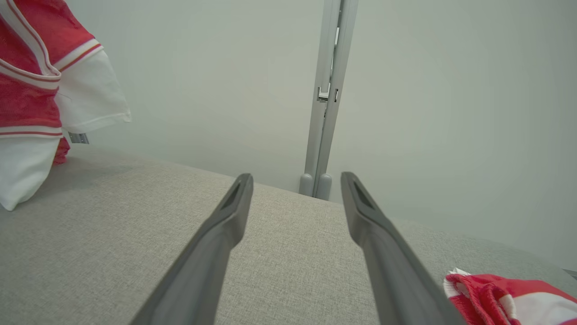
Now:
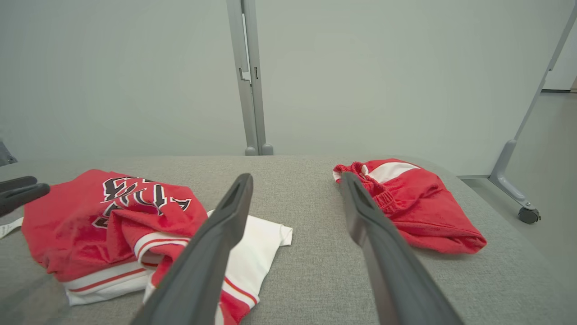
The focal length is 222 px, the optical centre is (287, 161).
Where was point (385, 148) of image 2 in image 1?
[474, 214]
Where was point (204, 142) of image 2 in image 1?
[259, 158]
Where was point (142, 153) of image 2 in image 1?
[195, 154]
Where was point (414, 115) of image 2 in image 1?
[526, 184]
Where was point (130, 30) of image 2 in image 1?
[212, 27]
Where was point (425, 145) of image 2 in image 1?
[530, 223]
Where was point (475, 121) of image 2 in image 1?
out of view
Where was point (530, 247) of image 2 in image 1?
out of view
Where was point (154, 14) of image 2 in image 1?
[240, 14]
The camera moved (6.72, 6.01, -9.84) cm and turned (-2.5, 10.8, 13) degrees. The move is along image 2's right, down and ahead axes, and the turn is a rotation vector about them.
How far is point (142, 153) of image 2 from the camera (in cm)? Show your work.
In image 1: (195, 154)
Lens distortion: small
Corrected for the turn = (195, 154) rotated by (2.5, -10.8, -13) degrees = (141, 171)
Parallax in y = 171 - 153 = 18 px
Pixels from centre = 171 - 161 = 10 px
Depth = (focal length × move down - pixels from centre × move ahead) / parallax = (222 × 6.01 - 10 × (-9.84)) / 18 = (1334.22 - (-98.4)) / 18 = 1432.62 / 18 = 79.6 cm
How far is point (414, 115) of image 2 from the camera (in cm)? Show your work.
In image 1: (526, 184)
Lens distortion: too large to triangulate
Depth ≈ 74.0 cm
